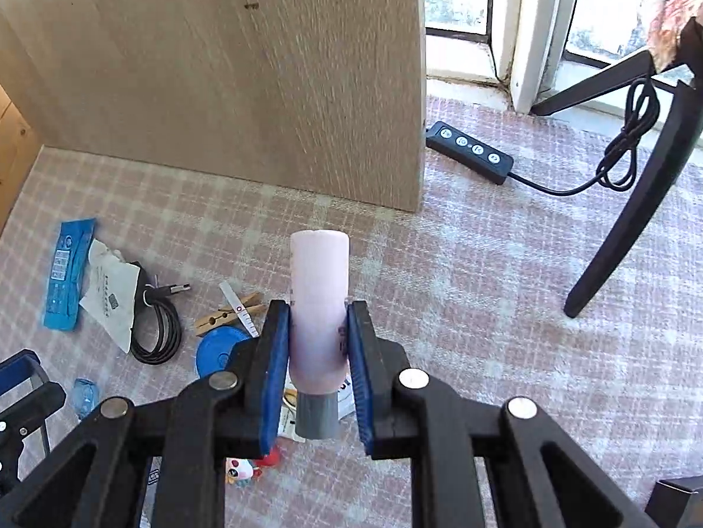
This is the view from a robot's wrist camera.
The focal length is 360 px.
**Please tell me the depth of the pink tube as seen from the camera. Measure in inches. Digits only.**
4.3

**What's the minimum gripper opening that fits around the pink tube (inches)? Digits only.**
0.7

